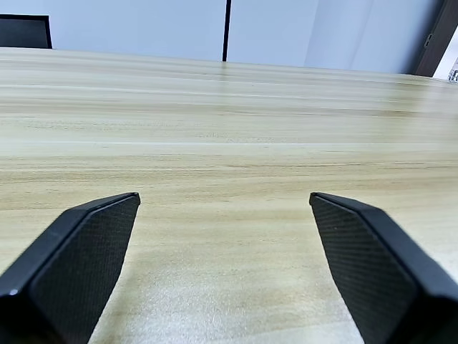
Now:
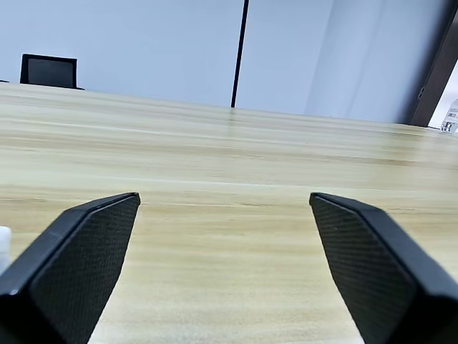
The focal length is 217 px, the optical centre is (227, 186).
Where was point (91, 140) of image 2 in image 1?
[55, 100]
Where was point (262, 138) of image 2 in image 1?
[255, 92]
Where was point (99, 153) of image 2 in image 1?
[62, 114]
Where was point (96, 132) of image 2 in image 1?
[61, 92]
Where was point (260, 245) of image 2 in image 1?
[247, 212]
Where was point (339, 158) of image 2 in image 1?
[340, 110]
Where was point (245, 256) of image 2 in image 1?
[227, 226]
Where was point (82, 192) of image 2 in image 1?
[36, 159]
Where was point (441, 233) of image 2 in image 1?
[455, 189]
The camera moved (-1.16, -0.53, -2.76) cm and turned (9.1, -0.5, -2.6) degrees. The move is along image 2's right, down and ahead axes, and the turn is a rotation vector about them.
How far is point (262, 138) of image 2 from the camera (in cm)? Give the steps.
Match in image 1: (255, 92)
Lens distortion: small
Corrected for the turn = (255, 92) rotated by (-9.1, 0.5, 2.6) degrees = (259, 132)
Disparity in y = 132 - 138 = -6 px, too small to triangulate
Depth ≈ 44.3 cm
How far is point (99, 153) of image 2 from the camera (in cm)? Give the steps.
Match in image 1: (62, 114)
Lens distortion: small
Corrected for the turn = (62, 114) rotated by (-9.1, 0.5, 2.6) degrees = (74, 144)
Disparity in x = 74 - 99 = -25 px
Pixels from centre = 74 - 227 = -153 px
Depth = (focal length · move right - pixels from centre · move ahead) / disparity = (217 · (-1.16) - (-153) · (-2.76)) / (-25) = (-251.72 - 422.28) / (-25) = -674 / (-25) = 27.0 cm
